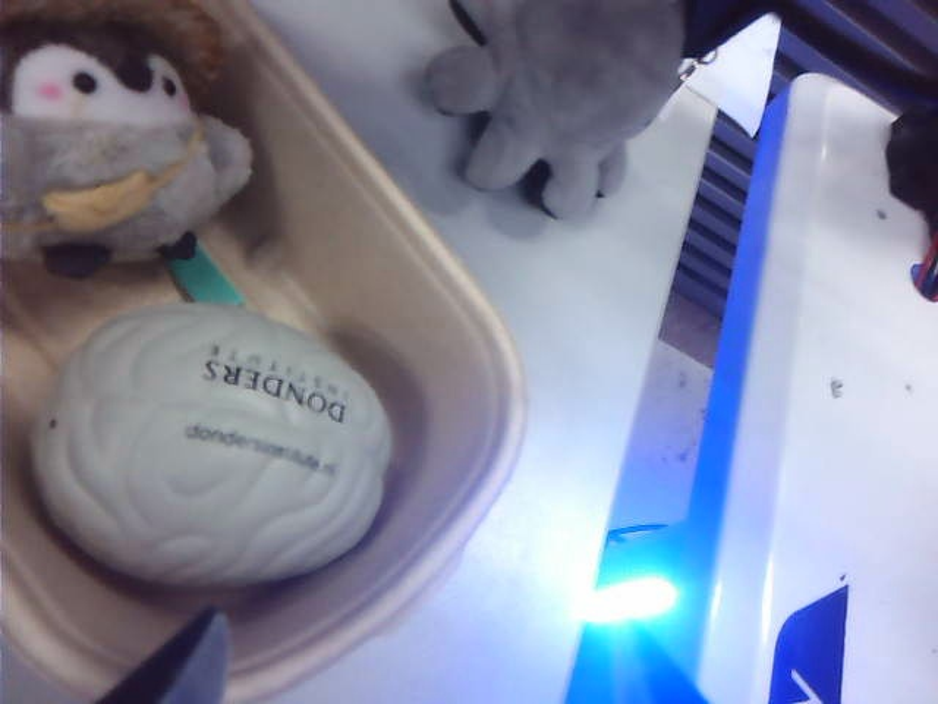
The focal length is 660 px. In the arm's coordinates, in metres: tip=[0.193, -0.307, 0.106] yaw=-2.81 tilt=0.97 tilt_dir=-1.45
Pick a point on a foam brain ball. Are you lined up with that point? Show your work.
Foam brain ball: pixel (213, 433)
Spot straight below the gripper: (370, 630)
Gap right in the image ~ -0.035 m
Gap up in the image ~ 0.034 m
Image right, in the arm's axes = (cos(yaw), sin(yaw)) = (cos(-2.81), sin(-2.81)) = (-0.946, -0.326)
Image up, in the arm's axes = (-sin(yaw), cos(yaw)) = (0.326, -0.946)
Move = gap right * image right + gap up * image up = -0.035 * (-0.946, -0.326) + 0.034 * (0.326, -0.946) = (0.044, -0.021) m
Target = tip + move = (0.193, -0.307) + (0.044, -0.021) = (0.237, -0.328) m
Length of the move = sqrt(0.044**2 + (-0.021)**2) = 0.049 m
Lined up (within 0.02 m)? 0.049 >= 0.02, so no
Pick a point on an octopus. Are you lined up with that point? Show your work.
Octopus: pixel (564, 88)
Spot straight below the gripper: (370, 630)
Gap right in the image ~ 0.045 m
Gap up in the image ~ 0.156 m
Image right, in the arm's axes = (cos(yaw), sin(yaw)) = (cos(-2.81), sin(-2.81)) = (-0.946, -0.326)
Image up, in the arm's axes = (-sin(yaw), cos(yaw)) = (0.326, -0.946)
Move = gap right * image right + gap up * image up = 0.045 * (-0.946, -0.326) + 0.156 * (0.326, -0.946) = (0.008, -0.162) m
Target = tip + move = (0.193, -0.307) + (0.008, -0.162) = (0.201, -0.469) m
Length of the move = sqrt(0.008**2 + (-0.162)**2) = 0.162 m
Lined up (within 0.02 m)? 0.162 >= 0.02, so no
